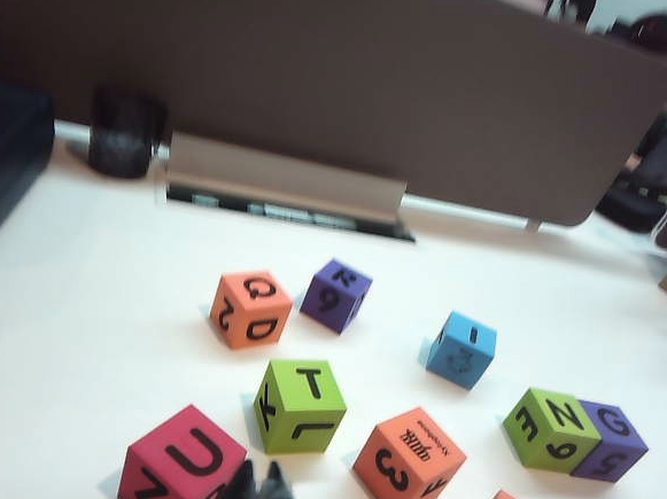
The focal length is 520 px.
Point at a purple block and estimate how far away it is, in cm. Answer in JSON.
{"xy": [622, 446], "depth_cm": 45.0}
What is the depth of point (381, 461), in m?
0.376
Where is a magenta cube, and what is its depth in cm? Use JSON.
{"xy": [180, 466], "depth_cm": 30.0}
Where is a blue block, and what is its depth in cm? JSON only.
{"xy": [462, 352], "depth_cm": 51.0}
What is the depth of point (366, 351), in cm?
52.6
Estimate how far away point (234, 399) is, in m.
0.419
